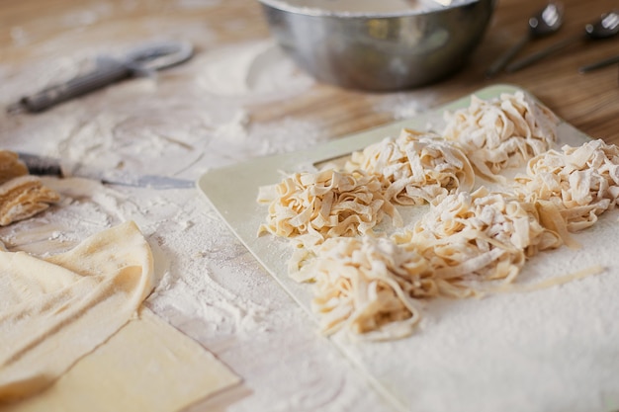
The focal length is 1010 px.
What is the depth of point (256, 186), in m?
0.847
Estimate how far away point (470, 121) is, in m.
0.861
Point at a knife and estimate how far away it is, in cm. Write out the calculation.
Position in the image: (103, 177)
Endpoints: (20, 159), (194, 187)
Size in the image = √((194 - 20)² + (187 - 159)²) = 176 px
Actual size ≈ 15.7 cm
Depth = focal length × actual size / size in the image = 1010 × 15.7 / 176 = 90.1 cm
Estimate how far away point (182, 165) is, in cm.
91.2
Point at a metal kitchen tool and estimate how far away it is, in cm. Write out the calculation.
Position in the image: (109, 73)
Endpoints: (8, 111), (190, 45)
Size in the image = √((190 - 8)² + (111 - 45)²) = 194 px
Actual size ≈ 20.4 cm
Depth = focal length × actual size / size in the image = 1010 × 20.4 / 194 = 106.2 cm
